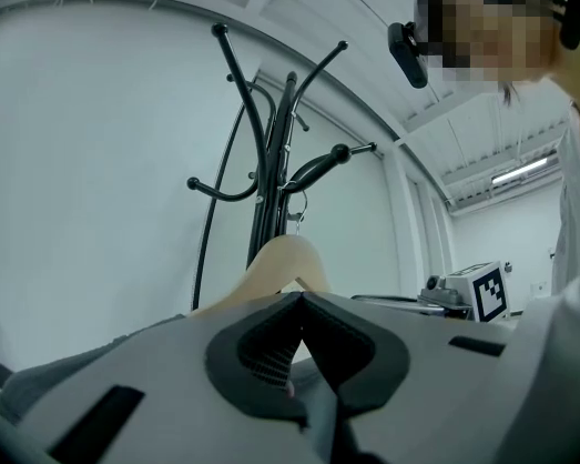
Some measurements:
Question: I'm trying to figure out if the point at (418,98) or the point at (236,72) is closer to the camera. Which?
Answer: point at (236,72)

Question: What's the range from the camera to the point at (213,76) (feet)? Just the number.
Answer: 2.1

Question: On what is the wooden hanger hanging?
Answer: The black coat stand

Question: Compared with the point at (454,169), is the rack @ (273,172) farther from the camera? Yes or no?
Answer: no

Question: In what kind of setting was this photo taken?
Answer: An indoor room with white walls

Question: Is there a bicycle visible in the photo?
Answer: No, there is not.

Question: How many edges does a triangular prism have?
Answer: A triangular prism has nine edges.

